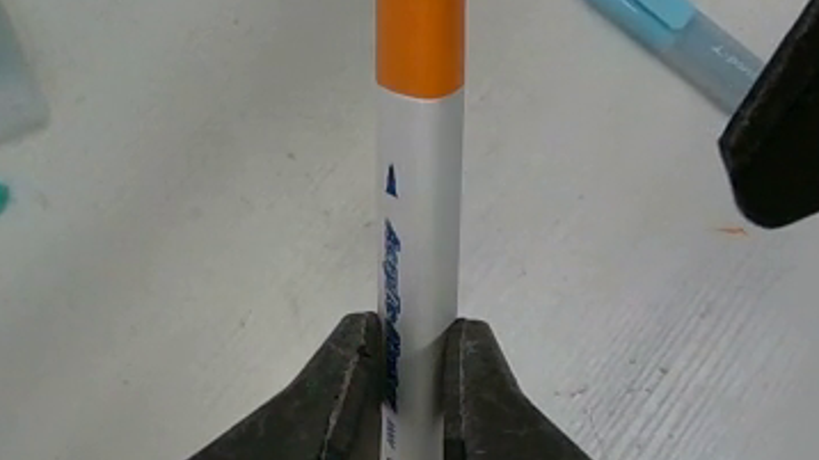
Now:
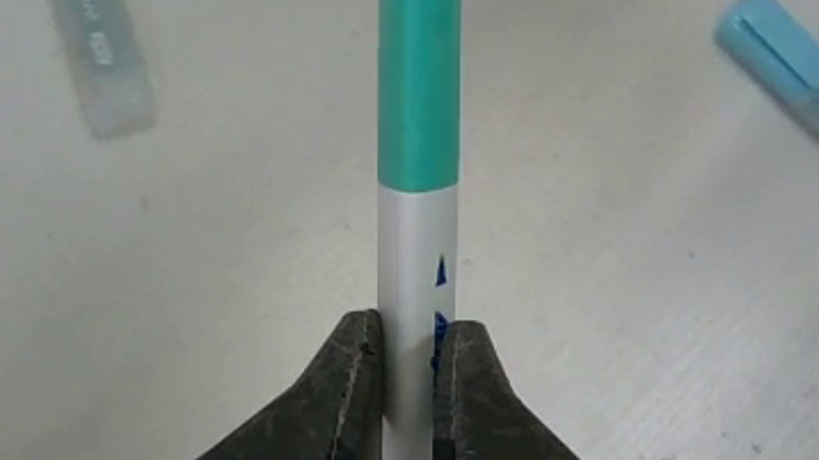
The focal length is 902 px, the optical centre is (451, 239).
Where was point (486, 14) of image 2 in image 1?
out of view
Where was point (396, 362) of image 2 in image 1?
moved
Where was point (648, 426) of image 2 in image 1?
[559, 360]
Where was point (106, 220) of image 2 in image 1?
[5, 222]
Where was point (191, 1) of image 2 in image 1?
[70, 3]
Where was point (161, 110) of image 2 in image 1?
[51, 110]
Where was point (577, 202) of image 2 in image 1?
[468, 158]
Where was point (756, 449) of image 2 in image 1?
[662, 370]
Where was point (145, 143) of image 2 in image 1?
[37, 143]
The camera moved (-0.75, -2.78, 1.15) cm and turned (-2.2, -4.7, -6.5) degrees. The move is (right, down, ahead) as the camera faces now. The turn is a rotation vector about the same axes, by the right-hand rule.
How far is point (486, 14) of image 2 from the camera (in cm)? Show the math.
In image 1: out of view, so can't triangulate
Estimated depth ≈ 34.1 cm
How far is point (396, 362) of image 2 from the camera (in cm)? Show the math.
In image 1: it moved, so can't triangulate
Estimated depth ≈ 14.0 cm
